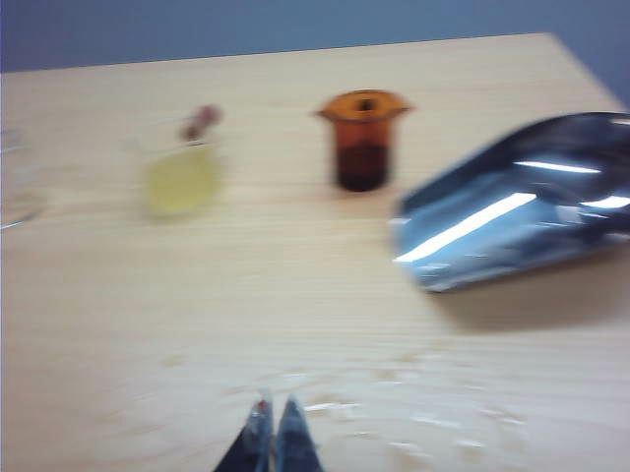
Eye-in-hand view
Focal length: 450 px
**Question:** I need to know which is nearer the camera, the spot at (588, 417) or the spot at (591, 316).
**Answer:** spot at (588, 417)

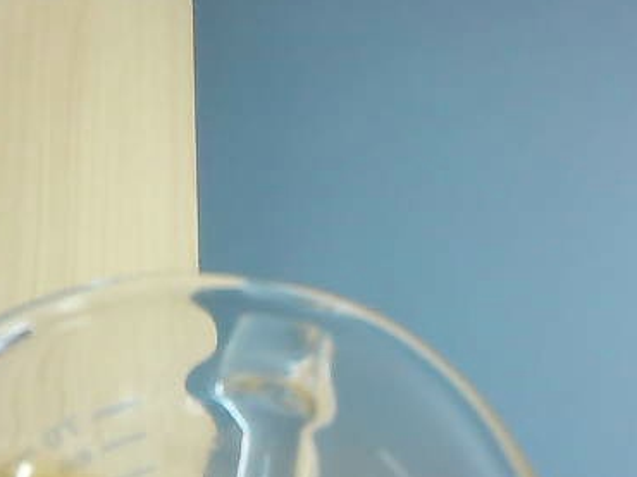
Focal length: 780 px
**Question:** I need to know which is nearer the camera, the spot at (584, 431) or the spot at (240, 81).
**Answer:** spot at (584, 431)

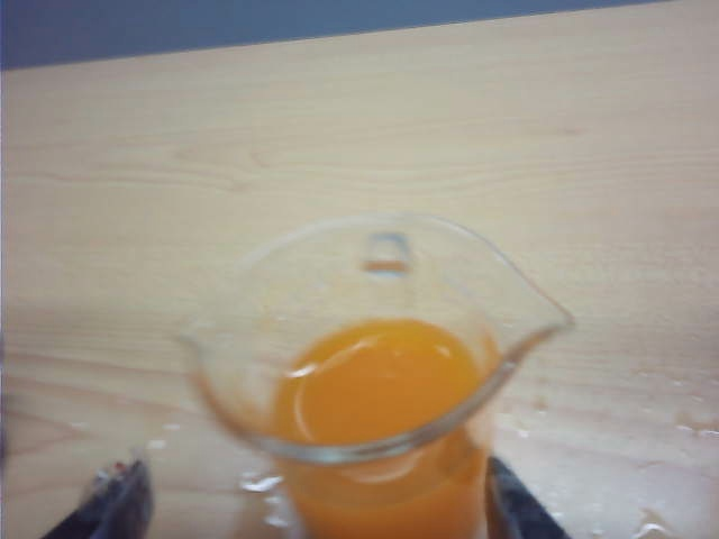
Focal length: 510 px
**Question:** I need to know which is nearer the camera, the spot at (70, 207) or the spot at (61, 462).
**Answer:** spot at (61, 462)

